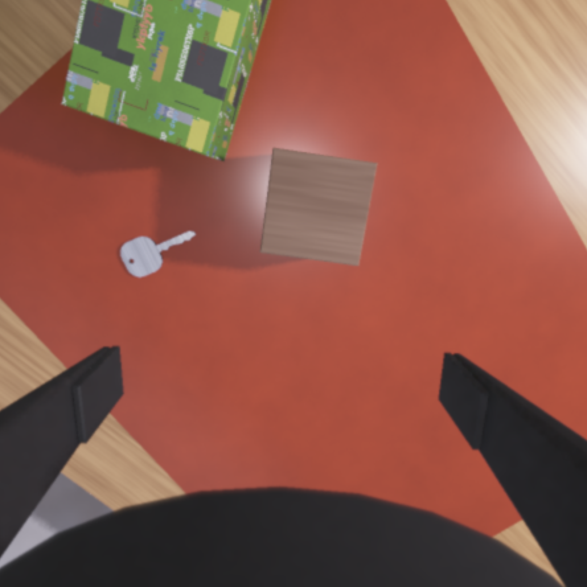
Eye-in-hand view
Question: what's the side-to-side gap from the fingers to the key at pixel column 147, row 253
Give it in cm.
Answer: left by 10.0 cm

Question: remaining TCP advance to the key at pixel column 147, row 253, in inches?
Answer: 8.0 in

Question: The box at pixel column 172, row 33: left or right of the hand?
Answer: left

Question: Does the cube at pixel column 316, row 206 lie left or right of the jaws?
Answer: right

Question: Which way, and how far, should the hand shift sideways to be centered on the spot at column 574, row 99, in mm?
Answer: right by 199 mm

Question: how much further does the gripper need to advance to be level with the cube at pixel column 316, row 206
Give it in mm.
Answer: 145 mm

